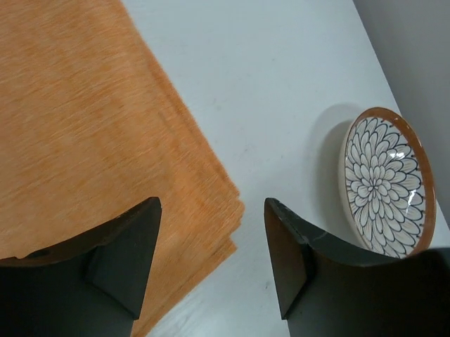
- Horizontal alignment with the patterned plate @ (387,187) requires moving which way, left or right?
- right
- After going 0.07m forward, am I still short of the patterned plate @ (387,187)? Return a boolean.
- true
